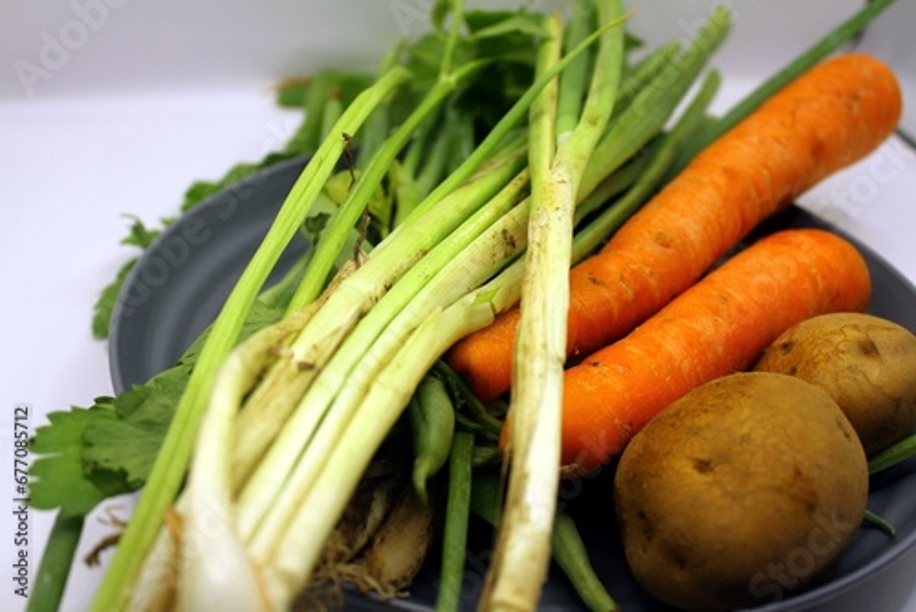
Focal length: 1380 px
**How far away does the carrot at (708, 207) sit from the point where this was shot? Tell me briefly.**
About 46.2 centimetres from the camera.

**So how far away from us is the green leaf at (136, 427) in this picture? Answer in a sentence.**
It's roughly 35.1 centimetres from the lens.

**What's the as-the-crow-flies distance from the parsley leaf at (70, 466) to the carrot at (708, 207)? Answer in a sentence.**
I'd say 22.8 centimetres.

